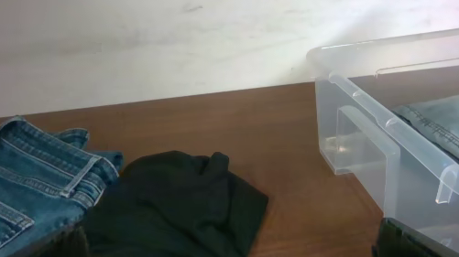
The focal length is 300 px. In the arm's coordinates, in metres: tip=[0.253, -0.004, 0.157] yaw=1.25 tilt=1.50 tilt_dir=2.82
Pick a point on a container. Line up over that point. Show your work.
Container: at (398, 139)
Going straight down, the gripper lands: below the picture
Error right in the picture ≈ 0.110 m
Error up in the picture ≈ 0.107 m
Picture right, in the arm's axes = (cos(yaw), sin(yaw)) = (cos(1.25), sin(1.25)) = (0.315, 0.949)
Picture up, in the arm's axes = (-sin(yaw), cos(yaw)) = (-0.949, 0.315)
Move = error right × picture right + error up × picture up = 0.110 × (0.315, 0.949) + 0.107 × (-0.949, 0.315) = (-0.067, 0.138) m
New position = tip + move = (0.253, -0.004) + (-0.067, 0.138) = (0.186, 0.134) m
Length of the move = √((-0.067)² + 0.138²) = 0.153 m
Lined up to begin with (within 0.02 m)? 0.153 ≥ 0.02, so no
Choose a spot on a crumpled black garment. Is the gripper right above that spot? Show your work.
Crumpled black garment: at (178, 221)
Going straight down, the gripper lands: below the picture
Error right in the picture ≈ -0.068 m
Error up in the picture ≈ 0.141 m
Picture right, in the arm's axes = (cos(yaw), sin(yaw)) = (cos(1.25), sin(1.25)) = (0.315, 0.949)
Picture up, in the arm's axes = (-sin(yaw), cos(yaw)) = (-0.949, 0.315)
Move = error right × picture right + error up × picture up = -0.068 × (0.315, 0.949) + 0.141 × (-0.949, 0.315) = (-0.155, -0.020) m
New position = tip + move = (0.253, -0.004) + (-0.155, -0.020) = (0.098, -0.024) m
Length of the move = √((-0.155)² + (-0.020)²) = 0.156 m
Lined up (within 0.02 m)? 0.156 ≥ 0.02, so no
